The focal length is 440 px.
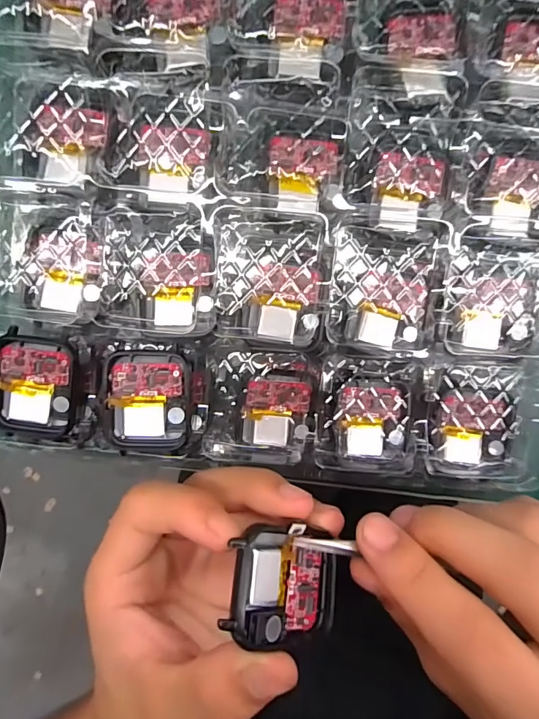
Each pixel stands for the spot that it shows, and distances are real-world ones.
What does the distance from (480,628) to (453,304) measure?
12.1 centimetres

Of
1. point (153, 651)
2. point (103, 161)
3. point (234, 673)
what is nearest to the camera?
point (234, 673)

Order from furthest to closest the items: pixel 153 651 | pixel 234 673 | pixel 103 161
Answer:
pixel 103 161 → pixel 153 651 → pixel 234 673

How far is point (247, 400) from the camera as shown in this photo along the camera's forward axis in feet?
0.67

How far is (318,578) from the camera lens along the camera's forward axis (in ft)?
0.52

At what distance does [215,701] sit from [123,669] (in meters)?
0.05

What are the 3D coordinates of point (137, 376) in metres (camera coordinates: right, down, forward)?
(-0.057, 0.007, 0.187)

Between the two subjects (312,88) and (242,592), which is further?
(312,88)

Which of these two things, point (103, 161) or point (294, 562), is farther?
point (103, 161)

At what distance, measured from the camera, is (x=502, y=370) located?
0.638ft

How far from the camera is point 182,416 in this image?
0.619 feet

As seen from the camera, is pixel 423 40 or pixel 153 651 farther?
pixel 423 40

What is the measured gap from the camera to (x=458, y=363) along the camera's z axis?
0.20 meters

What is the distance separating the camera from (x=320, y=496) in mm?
216

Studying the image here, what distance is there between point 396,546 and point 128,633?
0.10 metres

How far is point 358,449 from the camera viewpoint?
210 millimetres

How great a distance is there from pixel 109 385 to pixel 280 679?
0.12 meters

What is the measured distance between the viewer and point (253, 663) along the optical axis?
0.13 metres

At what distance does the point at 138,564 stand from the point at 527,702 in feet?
0.43

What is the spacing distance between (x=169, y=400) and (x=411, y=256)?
0.393ft

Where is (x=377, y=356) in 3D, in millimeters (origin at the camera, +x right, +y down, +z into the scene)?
(49, -1, 199)

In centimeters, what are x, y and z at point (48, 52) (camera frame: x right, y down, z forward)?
(-9.3, -12.9, 18.3)

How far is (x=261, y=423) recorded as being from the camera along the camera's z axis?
0.681 ft
